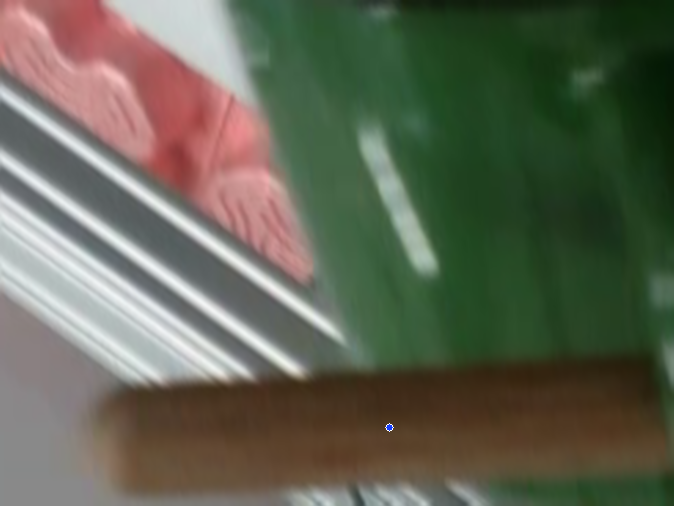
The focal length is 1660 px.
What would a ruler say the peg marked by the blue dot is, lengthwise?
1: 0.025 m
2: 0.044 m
2
